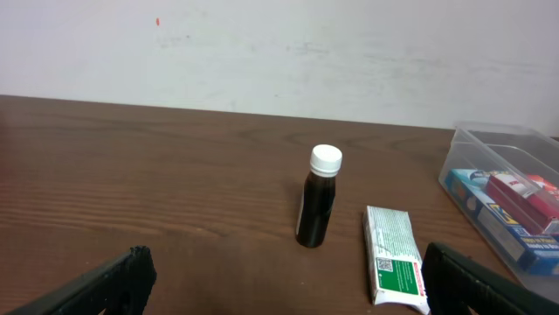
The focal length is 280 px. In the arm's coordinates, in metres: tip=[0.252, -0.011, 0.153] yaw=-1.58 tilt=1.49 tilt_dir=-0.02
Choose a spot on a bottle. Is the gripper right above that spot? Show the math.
Bottle: at (319, 192)
Where the gripper would land: below the image
Error right in the image ≈ 0.050 m
Error up in the image ≈ 0.159 m
Image right, in the arm's axes = (cos(yaw), sin(yaw)) = (cos(-1.58), sin(-1.58)) = (-0.009, -1.000)
Image up, in the arm's axes = (-sin(yaw), cos(yaw)) = (1.000, -0.009)
Move = error right × image right + error up × image up = 0.050 × (-0.009, -1.000) + 0.159 × (1.000, -0.009) = (0.159, -0.051) m
Goal = tip + move = (0.252, -0.011) + (0.159, -0.051) = (0.411, -0.062) m
Length of the move = √(0.159² + (-0.051)²) = 0.167 m
Lined up (within 0.02 m)? 0.167 ≥ 0.02, so no
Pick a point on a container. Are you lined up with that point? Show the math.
Container: at (484, 179)
Where the gripper would land: below the image
Error right in the image ≈ 0.270 m
Error up in the image ≈ 0.225 m
Image right, in the arm's axes = (cos(yaw), sin(yaw)) = (cos(-1.58), sin(-1.58)) = (-0.009, -1.000)
Image up, in the arm's axes = (-sin(yaw), cos(yaw)) = (1.000, -0.009)
Move = error right × image right + error up × image up = 0.270 × (-0.009, -1.000) + 0.225 × (1.000, -0.009) = (0.223, -0.272) m
Goal = tip + move = (0.252, -0.011) + (0.223, -0.272) = (0.475, -0.283) m
Length of the move = √(0.223² + (-0.272)²) = 0.352 m
Lined up (within 0.02 m)? 0.352 ≥ 0.02, so no
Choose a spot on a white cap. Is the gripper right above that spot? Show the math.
White cap: at (327, 153)
Where the gripper would land: below the image
Error right in the image ≈ 0.051 m
Error up in the image ≈ 0.170 m
Image right, in the arm's axes = (cos(yaw), sin(yaw)) = (cos(-1.58), sin(-1.58)) = (-0.009, -1.000)
Image up, in the arm's axes = (-sin(yaw), cos(yaw)) = (1.000, -0.009)
Move = error right × image right + error up × image up = 0.051 × (-0.009, -1.000) + 0.170 × (1.000, -0.009) = (0.170, -0.053) m
Goal = tip + move = (0.252, -0.011) + (0.170, -0.053) = (0.422, -0.064) m
Length of the move = √(0.170² + (-0.053)²) = 0.178 m
Lined up (within 0.02 m)? 0.178 ≥ 0.02, so no
